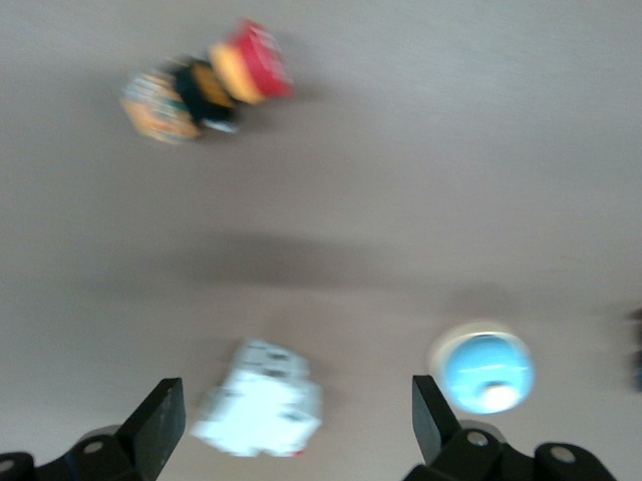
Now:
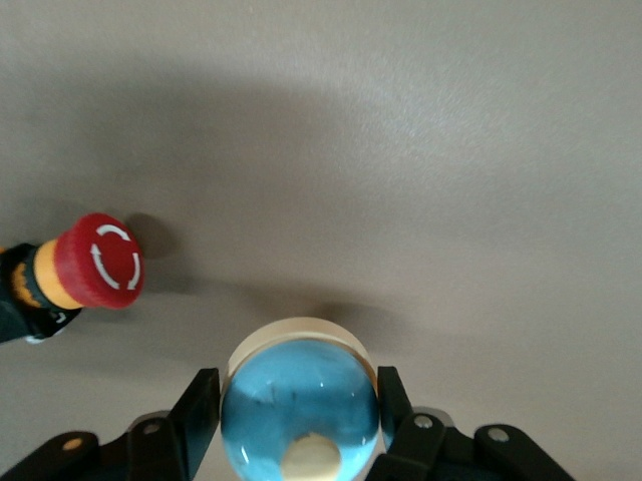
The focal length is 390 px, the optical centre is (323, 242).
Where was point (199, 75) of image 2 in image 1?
out of view
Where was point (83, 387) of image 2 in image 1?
[239, 194]
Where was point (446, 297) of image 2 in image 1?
[534, 83]
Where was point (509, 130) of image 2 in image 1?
out of view
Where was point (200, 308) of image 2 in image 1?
[328, 113]
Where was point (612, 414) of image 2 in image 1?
out of view
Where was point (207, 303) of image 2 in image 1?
[333, 108]
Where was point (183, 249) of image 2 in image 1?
[313, 60]
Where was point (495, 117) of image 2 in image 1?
out of view
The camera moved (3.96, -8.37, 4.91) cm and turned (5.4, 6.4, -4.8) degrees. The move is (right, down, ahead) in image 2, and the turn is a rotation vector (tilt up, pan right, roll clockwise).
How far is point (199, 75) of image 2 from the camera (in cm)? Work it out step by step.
In image 1: out of view, so can't triangulate
Depth by eye ≈ 15.0 cm
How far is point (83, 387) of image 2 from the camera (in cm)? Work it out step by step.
In image 1: (239, 194)
Lens distortion: small
Corrected for the turn = (239, 194) rotated by (-5.4, -6.4, 4.8) degrees = (196, 221)
Parallax in y = 221 − 387 = -166 px
Pixels from centre = 221 − 242 = -21 px
Depth = (focal length × move down − pixels from centre × move ahead) ÷ parallax = (390 × (-8.37) − (-21) × 4.91) ÷ (-166) = (-3264.3 − (-103.11)) ÷ (-166) = -3161.19 ÷ (-166) = 19.0 cm
